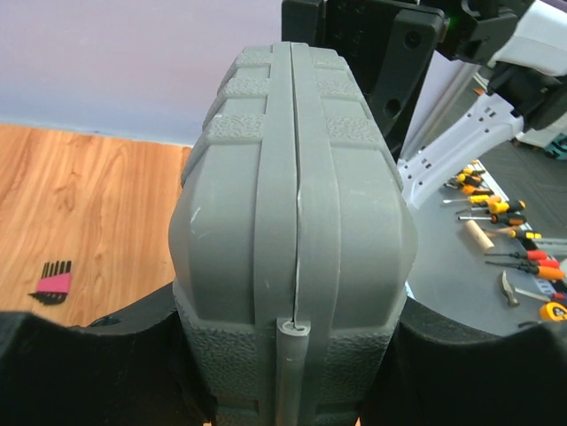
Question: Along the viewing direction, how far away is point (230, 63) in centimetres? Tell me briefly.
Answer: It's roughly 64.2 centimeters from the lens.

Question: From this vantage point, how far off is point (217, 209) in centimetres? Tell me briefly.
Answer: 6.7 centimeters, roughly.

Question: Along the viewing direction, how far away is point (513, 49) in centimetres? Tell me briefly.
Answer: About 34.5 centimeters from the camera.

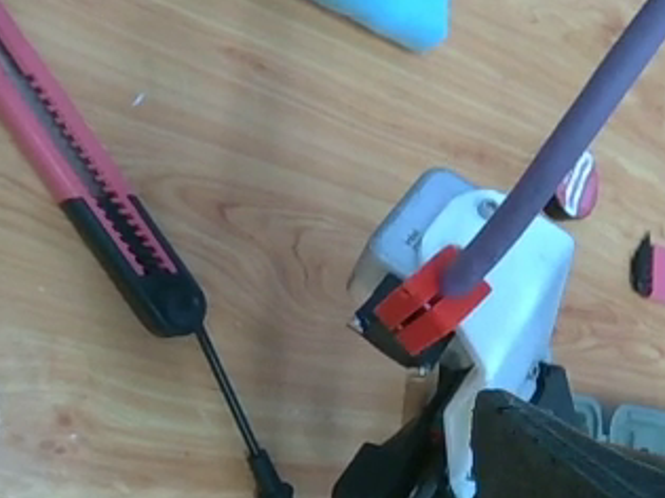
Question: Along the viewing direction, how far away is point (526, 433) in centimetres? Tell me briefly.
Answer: It's roughly 12.5 centimeters from the lens.

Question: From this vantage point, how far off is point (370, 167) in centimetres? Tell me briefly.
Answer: 40.5 centimeters, roughly.

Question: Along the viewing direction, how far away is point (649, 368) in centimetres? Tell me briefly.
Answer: About 54.5 centimeters from the camera.

